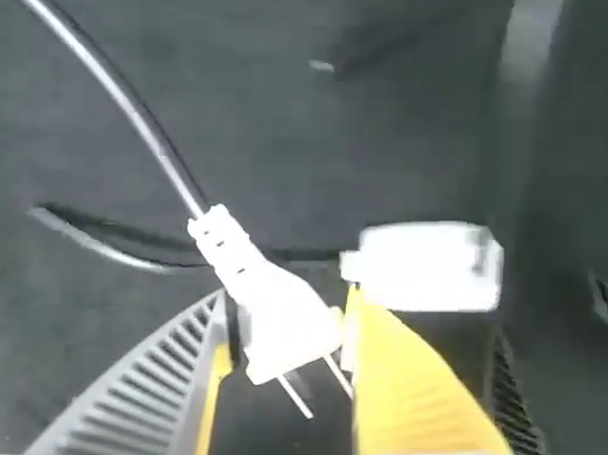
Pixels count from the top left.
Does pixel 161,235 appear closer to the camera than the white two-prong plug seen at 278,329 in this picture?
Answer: No.
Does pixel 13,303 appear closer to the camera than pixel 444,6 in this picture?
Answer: No.
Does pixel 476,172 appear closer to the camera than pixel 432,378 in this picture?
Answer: No.
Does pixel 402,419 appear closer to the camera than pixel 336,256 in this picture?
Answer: Yes.
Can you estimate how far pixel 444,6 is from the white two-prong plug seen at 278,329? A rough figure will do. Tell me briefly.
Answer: I'd say 12 cm.
